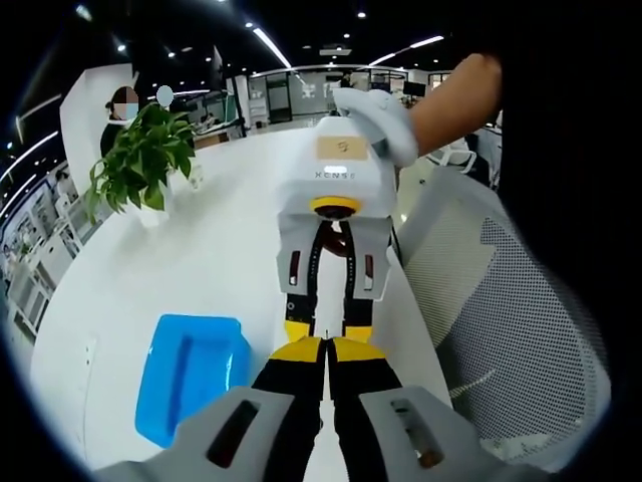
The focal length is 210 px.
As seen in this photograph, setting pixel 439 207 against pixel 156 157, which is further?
pixel 156 157

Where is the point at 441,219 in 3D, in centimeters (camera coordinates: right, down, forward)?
(17.6, -3.5, 28.6)

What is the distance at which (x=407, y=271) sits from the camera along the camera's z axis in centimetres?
33.4

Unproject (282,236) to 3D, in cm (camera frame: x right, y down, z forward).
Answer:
(-3.4, -0.5, 16.3)

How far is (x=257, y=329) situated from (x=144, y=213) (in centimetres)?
52.7

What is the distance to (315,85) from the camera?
4649 millimetres

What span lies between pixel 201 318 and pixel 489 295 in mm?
342

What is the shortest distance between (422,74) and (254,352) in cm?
702.2

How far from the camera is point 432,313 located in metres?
0.27

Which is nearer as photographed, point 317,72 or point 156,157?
point 156,157

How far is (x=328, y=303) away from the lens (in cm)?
28.0

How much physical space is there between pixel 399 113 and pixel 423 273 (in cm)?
26.9

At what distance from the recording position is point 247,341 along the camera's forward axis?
0.22 metres

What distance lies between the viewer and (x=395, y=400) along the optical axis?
0.05 metres

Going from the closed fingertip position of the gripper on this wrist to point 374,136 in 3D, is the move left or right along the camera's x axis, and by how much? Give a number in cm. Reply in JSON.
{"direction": "right", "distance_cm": 2.3}

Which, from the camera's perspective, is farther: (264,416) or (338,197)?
(338,197)

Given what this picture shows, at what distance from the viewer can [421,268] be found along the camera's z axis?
31.2 centimetres

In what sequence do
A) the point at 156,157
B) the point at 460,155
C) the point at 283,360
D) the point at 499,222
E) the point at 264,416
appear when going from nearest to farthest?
1. the point at 264,416
2. the point at 283,360
3. the point at 499,222
4. the point at 156,157
5. the point at 460,155

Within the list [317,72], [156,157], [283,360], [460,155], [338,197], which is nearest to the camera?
[283,360]

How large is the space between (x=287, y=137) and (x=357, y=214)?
1.32 meters

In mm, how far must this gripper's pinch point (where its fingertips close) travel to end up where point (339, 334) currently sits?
138

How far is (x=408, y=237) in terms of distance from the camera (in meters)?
0.34

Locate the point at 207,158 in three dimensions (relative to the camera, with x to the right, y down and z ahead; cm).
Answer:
(-72.4, -51.6, 108.0)

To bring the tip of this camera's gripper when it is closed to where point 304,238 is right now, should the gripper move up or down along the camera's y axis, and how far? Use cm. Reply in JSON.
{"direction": "up", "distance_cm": 6.2}

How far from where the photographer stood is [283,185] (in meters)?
0.10

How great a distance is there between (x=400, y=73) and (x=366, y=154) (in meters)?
6.73

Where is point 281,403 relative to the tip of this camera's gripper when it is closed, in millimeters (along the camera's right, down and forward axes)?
(-17, -9, -65)
